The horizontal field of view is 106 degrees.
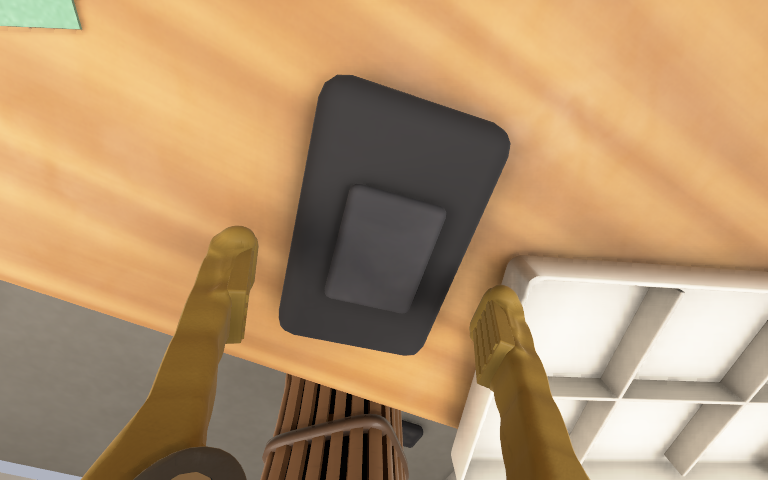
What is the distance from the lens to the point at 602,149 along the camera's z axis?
15.6cm

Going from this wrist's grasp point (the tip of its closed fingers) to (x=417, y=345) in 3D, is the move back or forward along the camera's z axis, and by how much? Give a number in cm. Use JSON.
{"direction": "forward", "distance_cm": 3.7}

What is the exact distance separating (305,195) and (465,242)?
80 millimetres

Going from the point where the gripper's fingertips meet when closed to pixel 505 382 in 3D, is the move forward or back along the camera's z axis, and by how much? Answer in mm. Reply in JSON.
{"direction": "back", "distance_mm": 37}

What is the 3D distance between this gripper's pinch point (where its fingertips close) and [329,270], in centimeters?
2.3

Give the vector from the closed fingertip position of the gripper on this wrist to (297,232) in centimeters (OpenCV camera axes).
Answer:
(-3.7, -2.3, 0.9)

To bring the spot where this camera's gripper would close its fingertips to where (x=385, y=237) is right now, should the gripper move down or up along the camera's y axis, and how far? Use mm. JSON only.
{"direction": "up", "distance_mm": 21}

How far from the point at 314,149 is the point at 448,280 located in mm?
92

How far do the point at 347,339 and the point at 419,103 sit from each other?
126 millimetres

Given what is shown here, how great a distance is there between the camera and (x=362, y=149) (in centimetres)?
12.4

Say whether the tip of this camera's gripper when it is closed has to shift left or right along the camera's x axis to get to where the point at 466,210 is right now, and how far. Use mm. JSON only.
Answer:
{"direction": "right", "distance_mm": 44}

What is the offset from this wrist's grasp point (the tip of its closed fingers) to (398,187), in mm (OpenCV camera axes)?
(12, -43, -3)

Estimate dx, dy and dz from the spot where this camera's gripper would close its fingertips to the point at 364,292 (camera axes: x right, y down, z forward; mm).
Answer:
(-4, 6, 10)

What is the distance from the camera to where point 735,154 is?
161 mm

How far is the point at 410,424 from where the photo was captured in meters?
1.314

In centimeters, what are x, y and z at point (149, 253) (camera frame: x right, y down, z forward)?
(-13.5, 0.8, 17.0)

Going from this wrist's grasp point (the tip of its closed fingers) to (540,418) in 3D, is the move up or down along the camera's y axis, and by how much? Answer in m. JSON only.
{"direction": "down", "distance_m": 0.027}

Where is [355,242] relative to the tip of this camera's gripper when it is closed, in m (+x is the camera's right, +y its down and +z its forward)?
(-0.008, -0.019, -0.001)

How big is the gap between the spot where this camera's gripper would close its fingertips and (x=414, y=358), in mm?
105

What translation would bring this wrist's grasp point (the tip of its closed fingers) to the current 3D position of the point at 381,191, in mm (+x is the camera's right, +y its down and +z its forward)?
(4, -41, -8)
